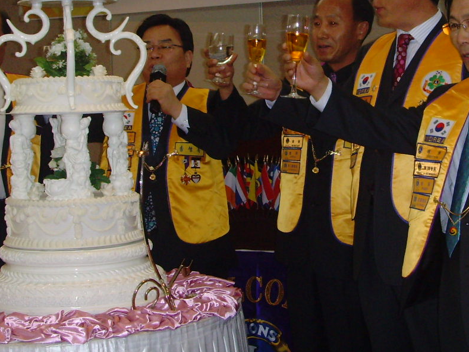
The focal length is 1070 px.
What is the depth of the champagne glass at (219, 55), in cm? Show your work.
Edges: (217, 32), (217, 84)
Real size ~ 16.9 cm
Apparent size = 84 - 32 = 52 px
Depth = focal length * real size / apparent size = 1070 * 16.9 / 52 = 347.8 cm
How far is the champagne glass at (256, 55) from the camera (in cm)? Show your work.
Edges: (256, 24), (256, 94)
Real size ~ 19.3 cm
Apparent size = 94 - 24 = 70 px
Depth = focal length * real size / apparent size = 1070 * 19.3 / 70 = 295.0 cm
